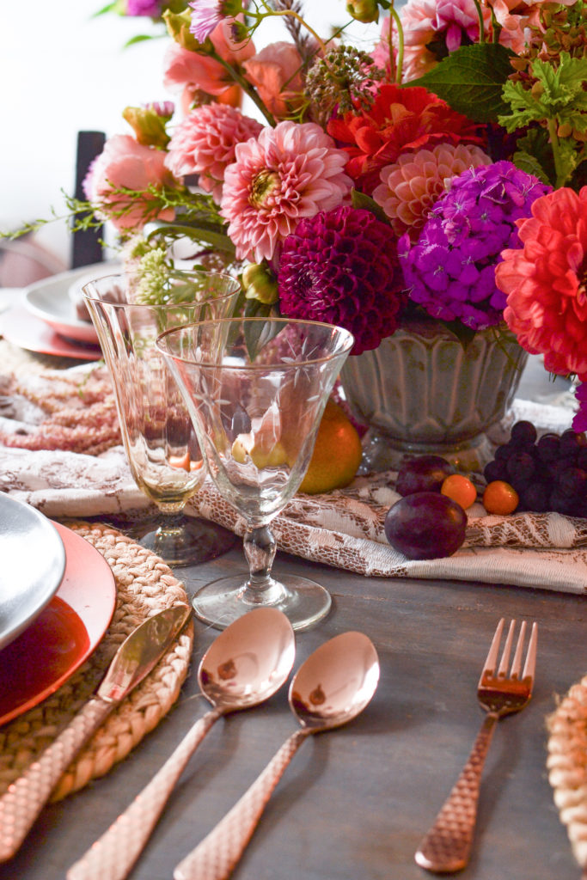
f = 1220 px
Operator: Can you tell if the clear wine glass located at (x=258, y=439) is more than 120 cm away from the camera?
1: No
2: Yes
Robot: 1
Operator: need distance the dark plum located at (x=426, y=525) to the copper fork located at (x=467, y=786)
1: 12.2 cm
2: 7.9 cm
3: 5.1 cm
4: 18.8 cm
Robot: 4
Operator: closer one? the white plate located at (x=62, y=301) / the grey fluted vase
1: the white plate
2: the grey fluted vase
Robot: 2
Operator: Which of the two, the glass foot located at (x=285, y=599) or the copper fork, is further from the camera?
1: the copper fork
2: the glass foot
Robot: 2
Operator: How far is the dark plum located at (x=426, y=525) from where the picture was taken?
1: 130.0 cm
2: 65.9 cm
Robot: 2
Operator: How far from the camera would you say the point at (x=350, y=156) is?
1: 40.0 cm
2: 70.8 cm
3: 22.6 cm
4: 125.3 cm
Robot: 2
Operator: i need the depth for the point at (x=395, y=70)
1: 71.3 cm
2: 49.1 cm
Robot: 1
